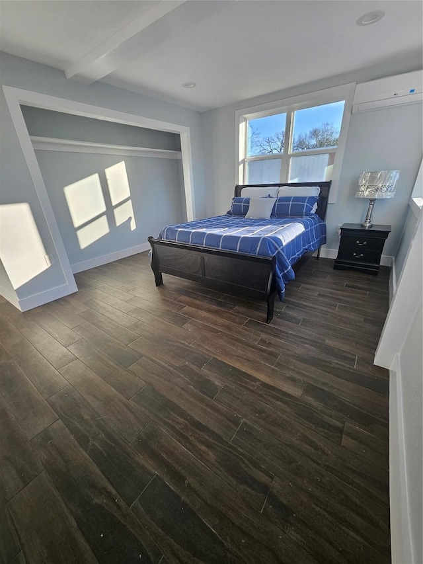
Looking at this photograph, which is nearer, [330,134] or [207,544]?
[207,544]

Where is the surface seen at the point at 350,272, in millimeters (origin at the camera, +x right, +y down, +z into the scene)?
(1933, -129, 3102)

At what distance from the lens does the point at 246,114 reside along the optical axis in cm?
377

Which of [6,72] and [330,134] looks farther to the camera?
[330,134]

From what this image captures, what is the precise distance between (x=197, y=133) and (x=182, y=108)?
50 cm

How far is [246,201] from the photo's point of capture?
372 cm

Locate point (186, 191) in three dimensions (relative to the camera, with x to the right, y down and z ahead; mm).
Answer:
(-498, -1819, 4484)

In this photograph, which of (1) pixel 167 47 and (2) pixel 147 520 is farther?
(1) pixel 167 47

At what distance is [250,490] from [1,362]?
2043 millimetres

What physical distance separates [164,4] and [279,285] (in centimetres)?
228

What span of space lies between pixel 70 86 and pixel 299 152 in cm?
320

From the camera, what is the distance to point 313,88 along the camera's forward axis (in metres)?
3.15

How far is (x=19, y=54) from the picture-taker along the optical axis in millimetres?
2143

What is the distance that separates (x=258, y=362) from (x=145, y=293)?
170cm

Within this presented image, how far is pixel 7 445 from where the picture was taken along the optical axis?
47.8 inches

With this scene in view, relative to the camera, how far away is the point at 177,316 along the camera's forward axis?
2291 mm

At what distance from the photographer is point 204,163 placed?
4.53 m

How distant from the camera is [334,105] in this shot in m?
3.16

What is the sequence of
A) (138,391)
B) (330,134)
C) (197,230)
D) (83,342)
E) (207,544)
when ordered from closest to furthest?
(207,544)
(138,391)
(83,342)
(197,230)
(330,134)

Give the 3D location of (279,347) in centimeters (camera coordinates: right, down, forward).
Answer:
(55, 53, 180)

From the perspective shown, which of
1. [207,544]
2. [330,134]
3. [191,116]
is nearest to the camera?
[207,544]

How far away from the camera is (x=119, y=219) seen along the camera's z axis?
4090 millimetres

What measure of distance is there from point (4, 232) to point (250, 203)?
306cm
